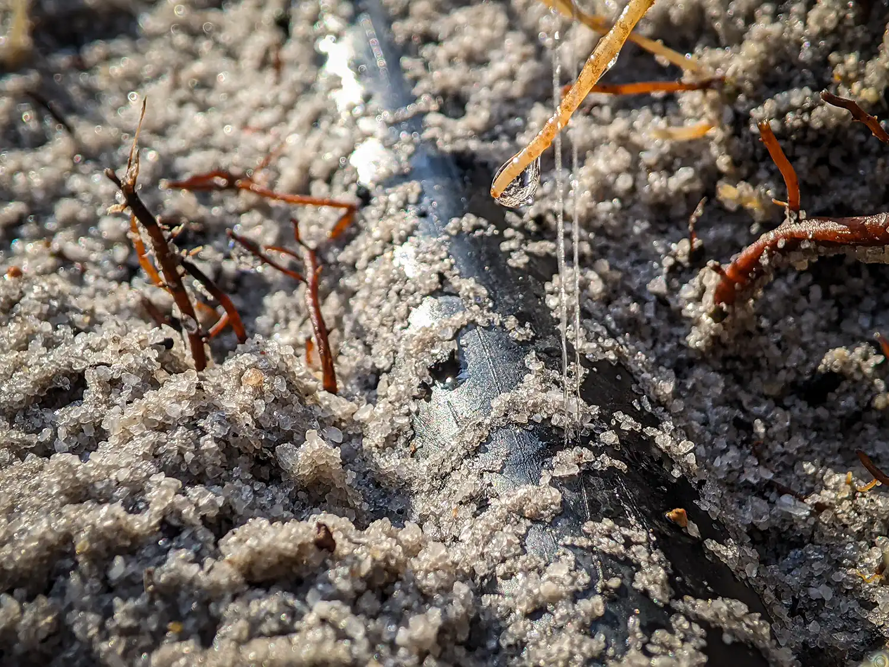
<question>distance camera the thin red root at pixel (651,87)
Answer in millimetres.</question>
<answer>The depth is 93 millimetres.</answer>
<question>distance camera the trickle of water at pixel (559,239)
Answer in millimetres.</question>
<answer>The depth is 82 millimetres.</answer>
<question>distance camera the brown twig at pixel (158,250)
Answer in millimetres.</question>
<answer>The depth is 82 millimetres.</answer>
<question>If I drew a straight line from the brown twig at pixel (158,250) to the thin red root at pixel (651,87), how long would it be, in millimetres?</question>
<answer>approx 49 millimetres</answer>
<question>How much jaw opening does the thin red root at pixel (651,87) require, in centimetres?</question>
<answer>Roughly 0.1 centimetres.</answer>
